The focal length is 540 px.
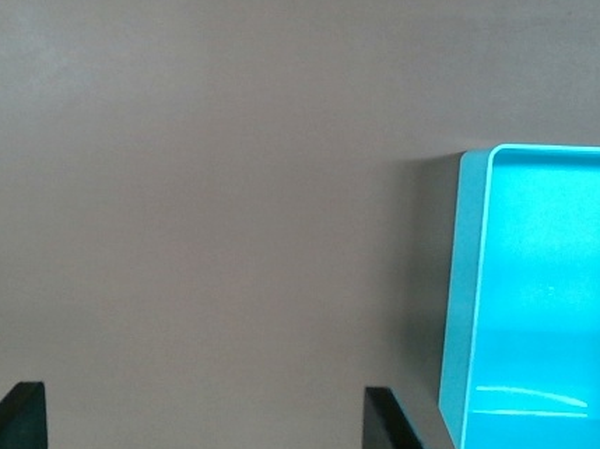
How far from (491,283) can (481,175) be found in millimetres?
158

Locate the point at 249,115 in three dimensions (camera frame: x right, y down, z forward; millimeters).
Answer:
(-55, -117, 575)

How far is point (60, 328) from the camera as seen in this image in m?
0.605

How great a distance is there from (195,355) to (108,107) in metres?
0.297

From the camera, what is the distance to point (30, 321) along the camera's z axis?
0.601 m

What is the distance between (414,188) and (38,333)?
0.457 m

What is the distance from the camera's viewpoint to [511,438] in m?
0.614

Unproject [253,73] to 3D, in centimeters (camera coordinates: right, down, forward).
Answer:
(-4.9, -16.1, 56.8)

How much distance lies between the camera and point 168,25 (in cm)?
55.2

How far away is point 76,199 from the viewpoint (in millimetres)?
579

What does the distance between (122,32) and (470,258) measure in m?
0.425

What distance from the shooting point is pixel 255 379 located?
24.82 inches

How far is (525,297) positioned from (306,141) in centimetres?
29.9

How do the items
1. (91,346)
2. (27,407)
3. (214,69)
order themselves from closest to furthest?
(27,407)
(214,69)
(91,346)

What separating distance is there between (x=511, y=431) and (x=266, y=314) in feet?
0.972

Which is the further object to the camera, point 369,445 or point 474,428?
point 474,428

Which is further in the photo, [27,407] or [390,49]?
[390,49]

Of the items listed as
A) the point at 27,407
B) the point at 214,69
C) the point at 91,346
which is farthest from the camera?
the point at 91,346

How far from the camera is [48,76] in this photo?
553 millimetres

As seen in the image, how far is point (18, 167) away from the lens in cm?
56.8

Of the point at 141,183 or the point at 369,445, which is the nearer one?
the point at 369,445

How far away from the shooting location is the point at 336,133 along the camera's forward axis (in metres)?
0.585

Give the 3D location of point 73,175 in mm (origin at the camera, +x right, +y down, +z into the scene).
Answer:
(-250, -54, 574)
